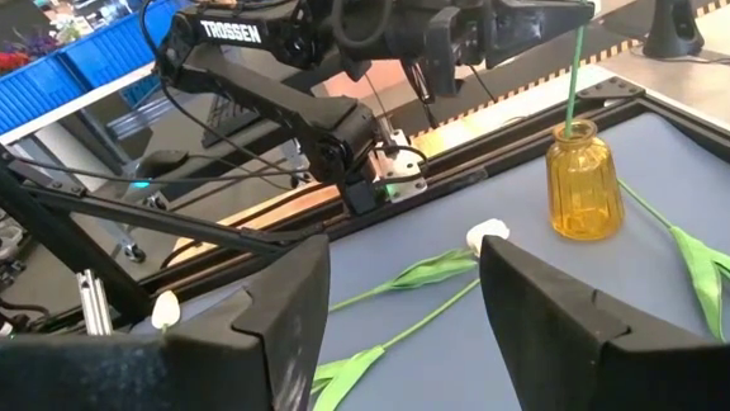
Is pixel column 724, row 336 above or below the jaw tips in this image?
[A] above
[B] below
B
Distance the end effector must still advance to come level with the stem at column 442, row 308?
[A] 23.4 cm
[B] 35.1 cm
A
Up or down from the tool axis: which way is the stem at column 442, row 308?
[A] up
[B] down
B
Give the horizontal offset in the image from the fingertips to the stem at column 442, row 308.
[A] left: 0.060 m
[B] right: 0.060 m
B
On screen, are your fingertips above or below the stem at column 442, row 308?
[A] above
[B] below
A
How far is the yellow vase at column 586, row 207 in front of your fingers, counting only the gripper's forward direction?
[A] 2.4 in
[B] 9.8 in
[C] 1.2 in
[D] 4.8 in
B
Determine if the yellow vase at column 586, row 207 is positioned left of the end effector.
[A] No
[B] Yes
A
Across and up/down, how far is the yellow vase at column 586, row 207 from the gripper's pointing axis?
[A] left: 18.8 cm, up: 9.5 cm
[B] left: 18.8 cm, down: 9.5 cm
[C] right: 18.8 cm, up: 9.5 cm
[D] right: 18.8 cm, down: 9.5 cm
D
